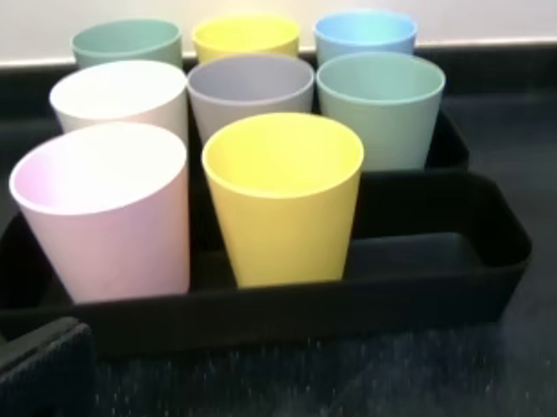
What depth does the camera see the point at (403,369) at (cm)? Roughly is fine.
Around 27 cm

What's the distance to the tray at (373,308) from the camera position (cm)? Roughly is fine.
Around 28 cm

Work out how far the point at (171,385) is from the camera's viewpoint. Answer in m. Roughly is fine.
Around 0.28 m

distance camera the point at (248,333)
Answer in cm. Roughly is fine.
Around 28 cm

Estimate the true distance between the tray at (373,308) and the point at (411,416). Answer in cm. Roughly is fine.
Around 5 cm

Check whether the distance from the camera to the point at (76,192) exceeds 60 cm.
No

